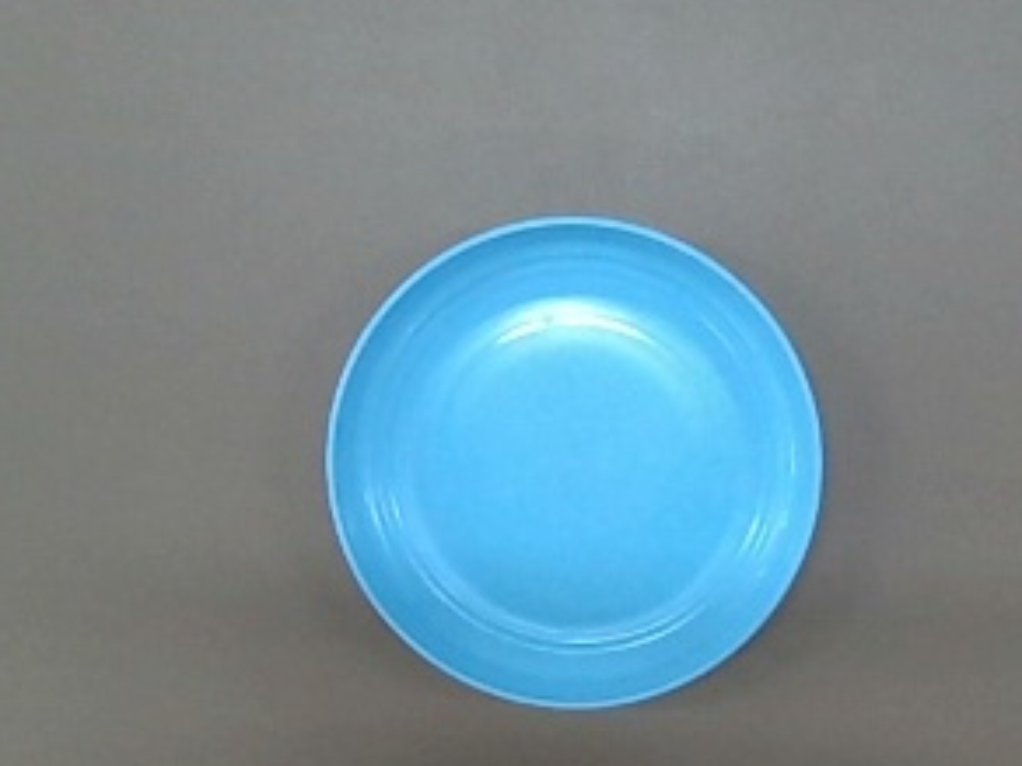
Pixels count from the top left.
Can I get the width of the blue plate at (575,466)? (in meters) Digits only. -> 0.198
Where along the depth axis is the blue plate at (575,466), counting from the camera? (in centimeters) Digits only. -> 56.2
